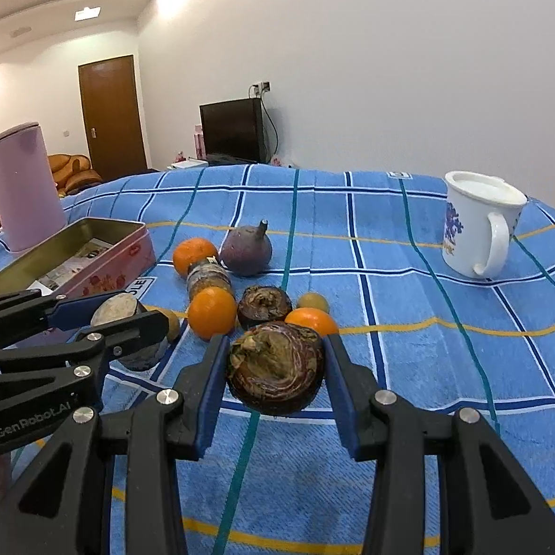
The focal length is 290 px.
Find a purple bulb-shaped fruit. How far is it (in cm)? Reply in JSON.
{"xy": [247, 249], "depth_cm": 27.1}
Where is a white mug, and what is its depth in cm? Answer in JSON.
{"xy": [483, 206], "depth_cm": 21.8}
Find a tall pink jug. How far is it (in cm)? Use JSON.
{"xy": [40, 209], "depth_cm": 38.2}
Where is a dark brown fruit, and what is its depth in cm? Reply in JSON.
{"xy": [276, 364], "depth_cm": 10.3}
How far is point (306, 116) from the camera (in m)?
1.52
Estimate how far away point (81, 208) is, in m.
0.48
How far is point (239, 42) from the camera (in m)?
1.63
